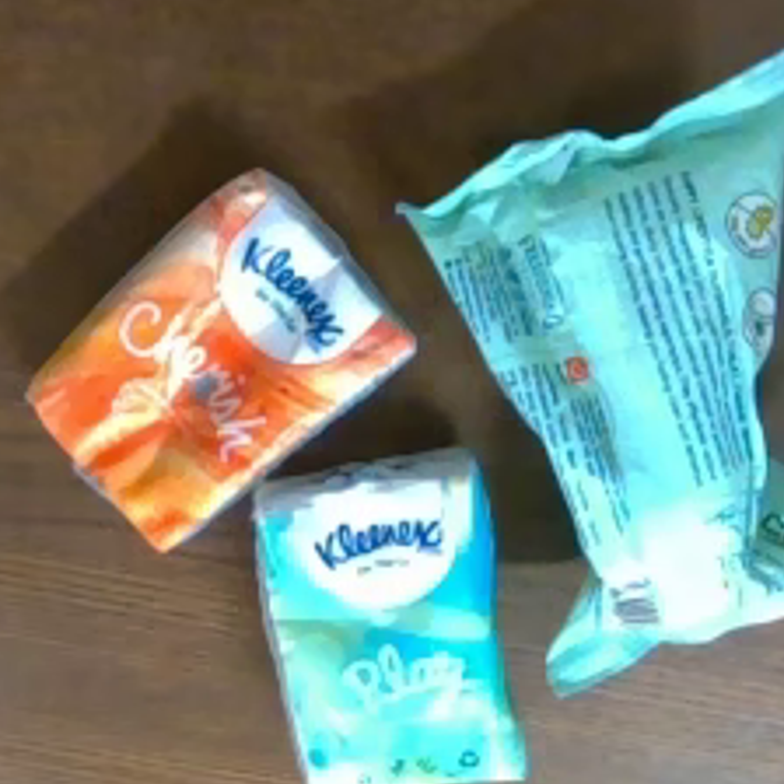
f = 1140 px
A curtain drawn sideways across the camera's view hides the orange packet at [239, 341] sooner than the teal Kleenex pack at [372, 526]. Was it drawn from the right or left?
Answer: Left.
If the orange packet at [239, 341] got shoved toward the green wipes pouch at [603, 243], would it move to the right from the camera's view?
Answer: Yes.
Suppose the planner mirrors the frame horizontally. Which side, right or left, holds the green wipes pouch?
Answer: Left.
